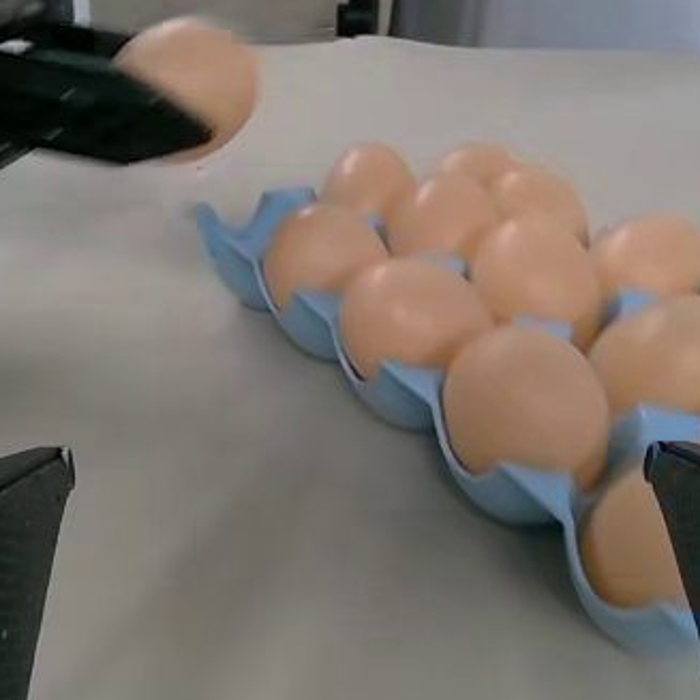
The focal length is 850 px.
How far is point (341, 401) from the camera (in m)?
0.285
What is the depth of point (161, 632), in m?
0.198
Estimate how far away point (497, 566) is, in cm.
22.4
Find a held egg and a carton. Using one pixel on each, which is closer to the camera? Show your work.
Held egg: at (189, 73), depth ≈ 25.0 cm
Carton: at (242, 249), depth ≈ 28.9 cm
Compare the depths: 25.0 < 28.9
Closer: held egg
